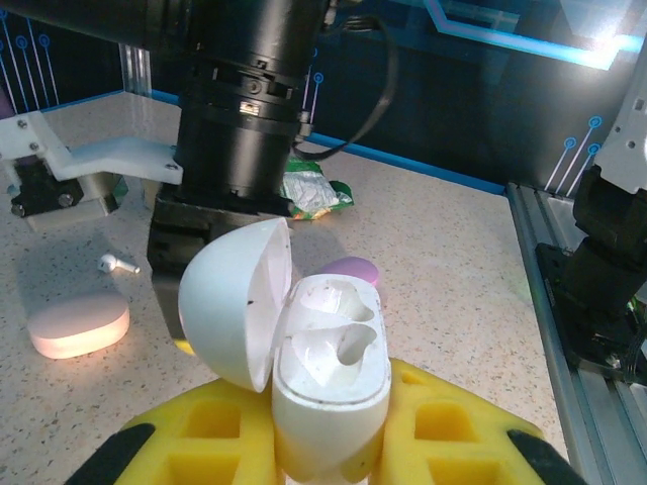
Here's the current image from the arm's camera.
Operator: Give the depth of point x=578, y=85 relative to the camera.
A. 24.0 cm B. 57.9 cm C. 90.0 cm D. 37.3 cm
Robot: B
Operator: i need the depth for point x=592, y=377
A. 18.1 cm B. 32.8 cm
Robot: B
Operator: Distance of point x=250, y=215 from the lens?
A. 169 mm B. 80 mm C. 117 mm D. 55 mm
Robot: A
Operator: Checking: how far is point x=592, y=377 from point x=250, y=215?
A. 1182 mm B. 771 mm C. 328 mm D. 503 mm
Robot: C
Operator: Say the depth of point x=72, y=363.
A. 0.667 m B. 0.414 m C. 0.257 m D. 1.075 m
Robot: C
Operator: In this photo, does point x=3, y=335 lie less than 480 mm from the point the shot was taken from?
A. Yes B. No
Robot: A
